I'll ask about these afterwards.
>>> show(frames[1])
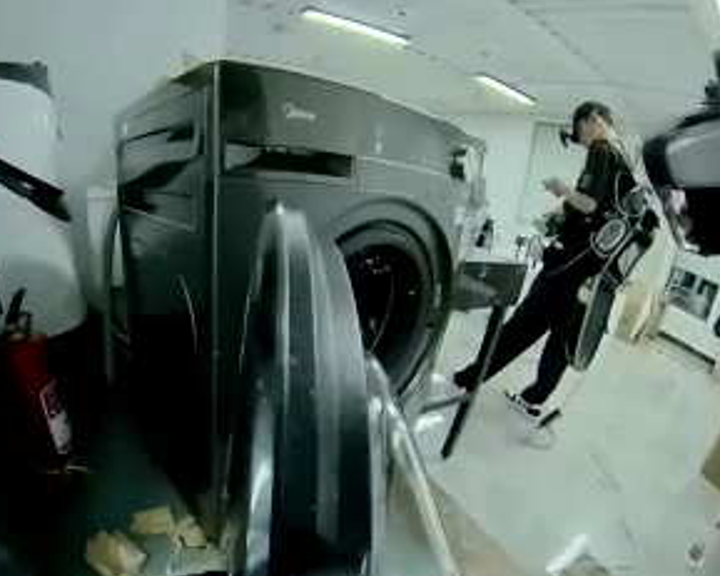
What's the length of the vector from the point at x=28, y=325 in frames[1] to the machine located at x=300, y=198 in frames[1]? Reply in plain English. Close to 605 millimeters.
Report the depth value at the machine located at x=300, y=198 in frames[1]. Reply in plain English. About 491 millimeters from the camera.
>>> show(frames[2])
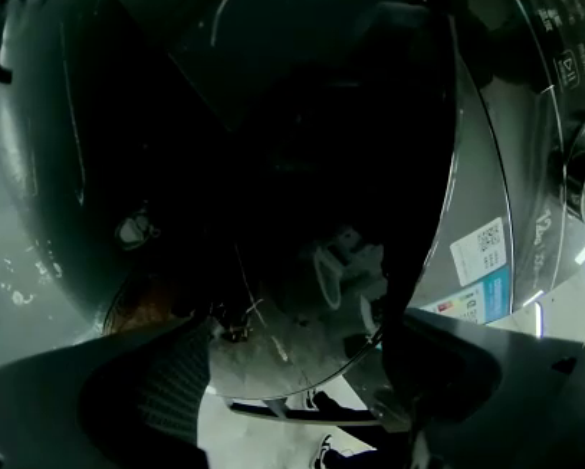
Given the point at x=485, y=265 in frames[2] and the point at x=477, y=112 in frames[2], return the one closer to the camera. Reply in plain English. The point at x=477, y=112 in frames[2] is closer.
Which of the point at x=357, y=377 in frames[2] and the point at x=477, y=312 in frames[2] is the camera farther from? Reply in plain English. The point at x=357, y=377 in frames[2] is further.
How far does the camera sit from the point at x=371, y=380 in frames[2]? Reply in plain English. That's 404 millimeters.
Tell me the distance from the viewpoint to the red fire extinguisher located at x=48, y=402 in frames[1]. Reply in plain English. It's about 584 millimeters away.
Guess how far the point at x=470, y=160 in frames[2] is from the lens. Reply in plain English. Approximately 76 millimeters.
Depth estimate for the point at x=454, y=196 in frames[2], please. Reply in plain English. 87 millimeters from the camera.
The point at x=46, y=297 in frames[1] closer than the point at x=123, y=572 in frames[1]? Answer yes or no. no
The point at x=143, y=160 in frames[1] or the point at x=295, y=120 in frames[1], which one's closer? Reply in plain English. The point at x=295, y=120 in frames[1] is closer.
